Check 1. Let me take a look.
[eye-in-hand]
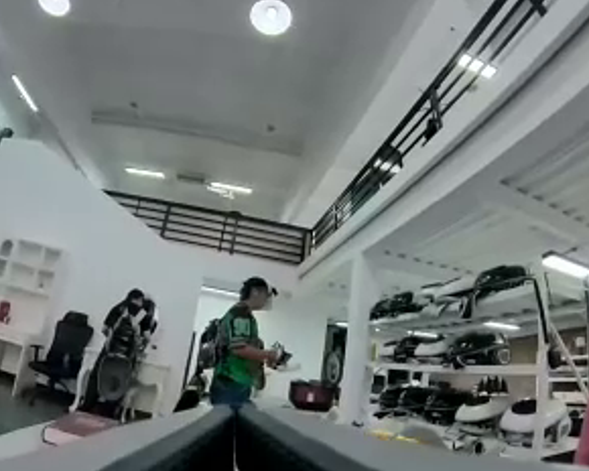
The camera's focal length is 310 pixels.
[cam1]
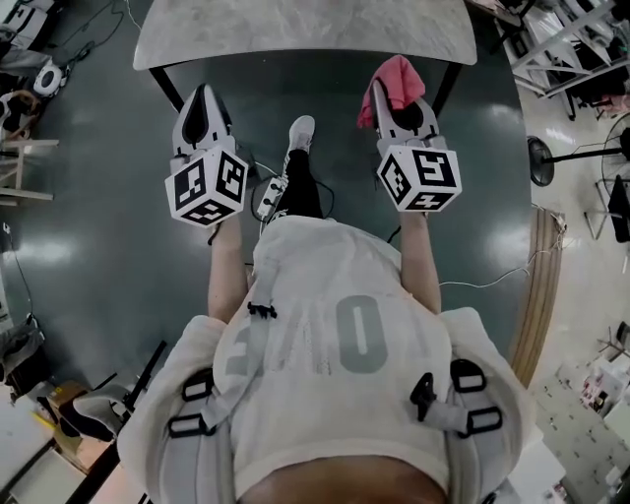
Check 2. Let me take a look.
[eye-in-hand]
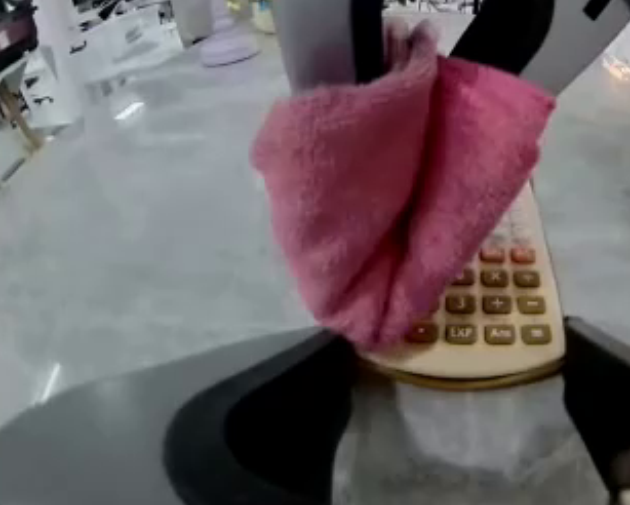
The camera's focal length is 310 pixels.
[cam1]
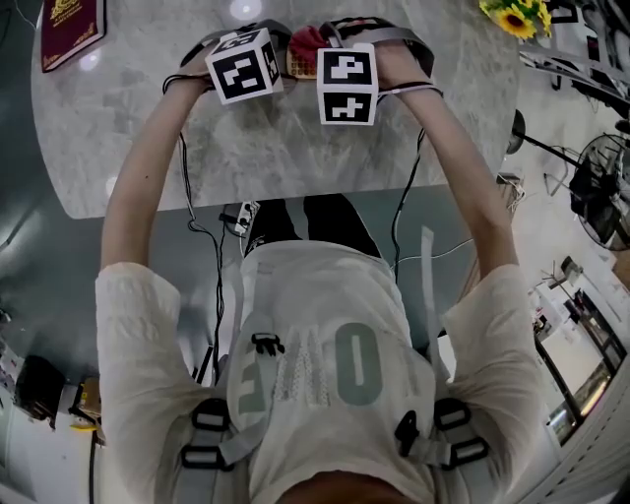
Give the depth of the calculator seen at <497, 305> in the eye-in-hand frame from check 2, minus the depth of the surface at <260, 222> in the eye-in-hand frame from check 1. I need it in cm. -581 centimetres
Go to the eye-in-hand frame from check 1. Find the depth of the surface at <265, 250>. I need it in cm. 575 centimetres
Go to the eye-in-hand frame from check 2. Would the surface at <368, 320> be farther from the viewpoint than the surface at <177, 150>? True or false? False
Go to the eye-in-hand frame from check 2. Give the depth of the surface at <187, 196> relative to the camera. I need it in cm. 20 centimetres
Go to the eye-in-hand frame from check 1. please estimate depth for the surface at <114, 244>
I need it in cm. 364 centimetres
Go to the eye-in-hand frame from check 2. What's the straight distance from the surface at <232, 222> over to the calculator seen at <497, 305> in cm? 13 centimetres
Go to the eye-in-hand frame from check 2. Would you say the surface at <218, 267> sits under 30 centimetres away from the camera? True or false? True
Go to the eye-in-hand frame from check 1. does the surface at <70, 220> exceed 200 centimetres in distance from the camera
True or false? True
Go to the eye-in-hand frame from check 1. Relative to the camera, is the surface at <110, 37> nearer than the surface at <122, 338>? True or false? False
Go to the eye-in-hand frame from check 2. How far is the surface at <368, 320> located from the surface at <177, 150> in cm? 20 centimetres
